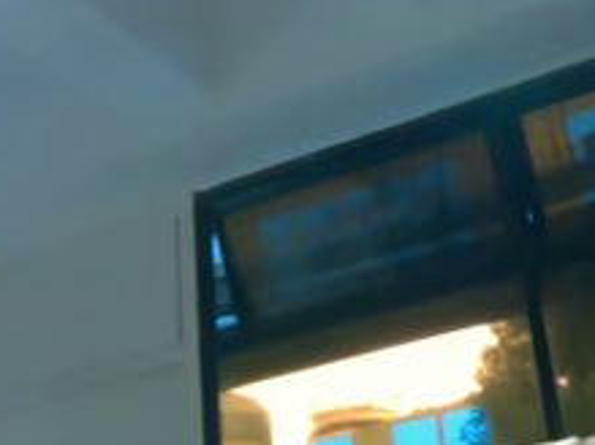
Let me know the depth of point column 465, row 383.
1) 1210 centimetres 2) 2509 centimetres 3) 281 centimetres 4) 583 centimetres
3
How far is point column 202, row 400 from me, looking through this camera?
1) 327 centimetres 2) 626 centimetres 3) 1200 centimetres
1
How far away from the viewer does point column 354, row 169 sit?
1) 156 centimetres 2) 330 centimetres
2
